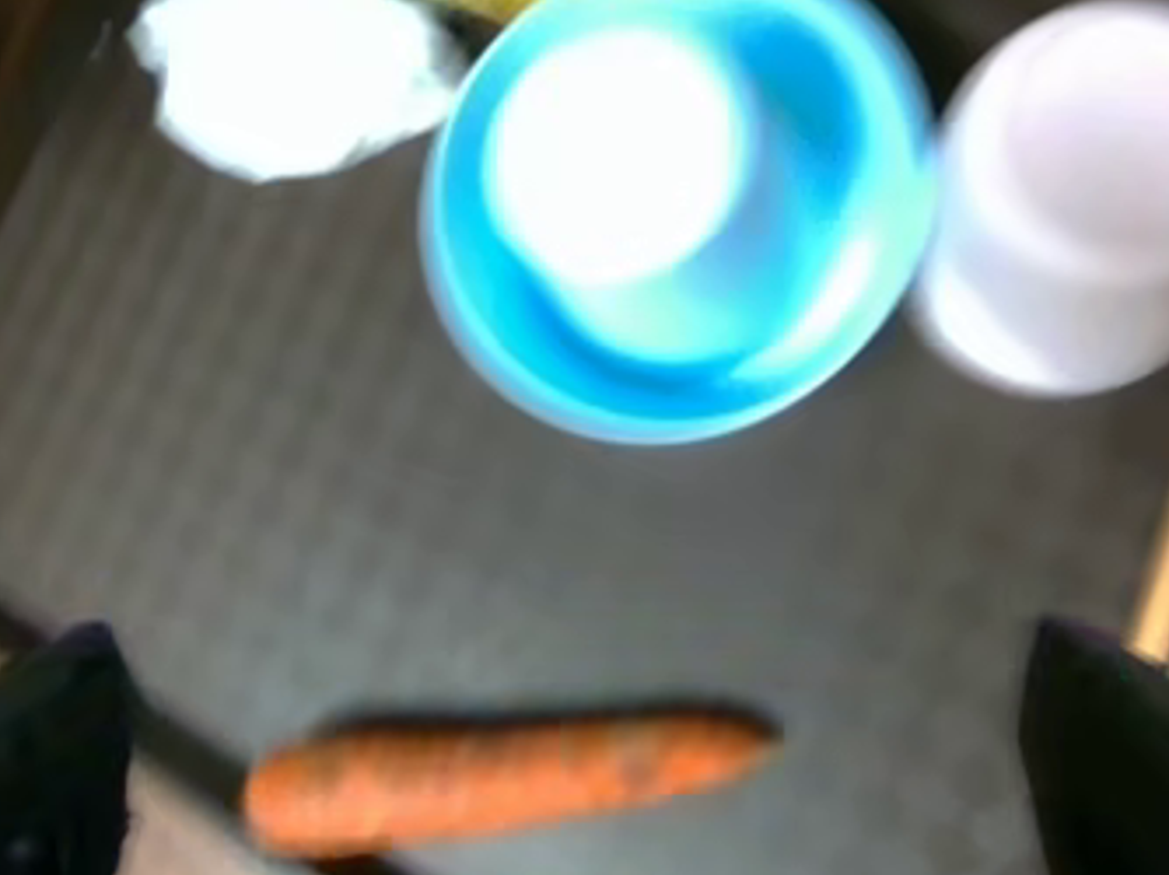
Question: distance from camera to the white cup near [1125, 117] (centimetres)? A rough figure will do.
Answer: About 21 cm from the camera.

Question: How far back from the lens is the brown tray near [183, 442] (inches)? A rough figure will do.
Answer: 14 in from the camera.

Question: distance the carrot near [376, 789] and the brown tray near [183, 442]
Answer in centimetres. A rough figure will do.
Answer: Approximately 12 cm.

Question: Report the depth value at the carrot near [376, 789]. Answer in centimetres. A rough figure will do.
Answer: Roughly 28 cm from the viewpoint.

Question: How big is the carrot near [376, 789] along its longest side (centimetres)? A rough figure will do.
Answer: It measures roughly 13 cm.

